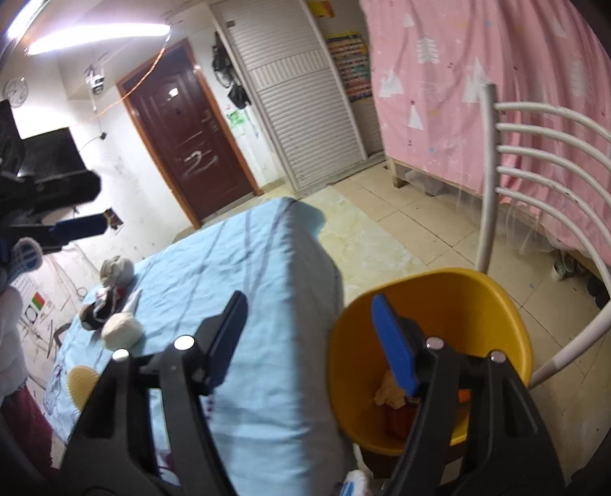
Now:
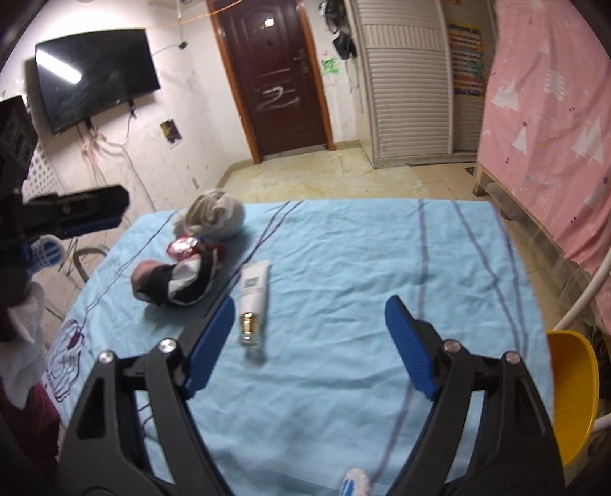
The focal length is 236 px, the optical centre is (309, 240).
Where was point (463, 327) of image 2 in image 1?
[215, 290]
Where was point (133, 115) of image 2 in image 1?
[75, 211]
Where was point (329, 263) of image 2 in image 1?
[164, 278]
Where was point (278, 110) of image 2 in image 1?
[202, 173]
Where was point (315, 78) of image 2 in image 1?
[225, 133]
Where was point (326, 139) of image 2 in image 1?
[251, 186]
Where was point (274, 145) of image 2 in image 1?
[208, 206]
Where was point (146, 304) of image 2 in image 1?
[92, 334]
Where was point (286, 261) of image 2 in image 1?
[148, 284]
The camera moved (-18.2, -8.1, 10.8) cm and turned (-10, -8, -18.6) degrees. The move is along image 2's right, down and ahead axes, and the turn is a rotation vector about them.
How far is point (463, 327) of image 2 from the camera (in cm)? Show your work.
In image 1: (215, 290)
Lens distortion: too large to triangulate
Estimated depth ≈ 13.5 cm
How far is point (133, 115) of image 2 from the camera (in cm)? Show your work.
In image 1: (75, 211)
Lens distortion: too large to triangulate
Estimated depth ≈ 101.0 cm
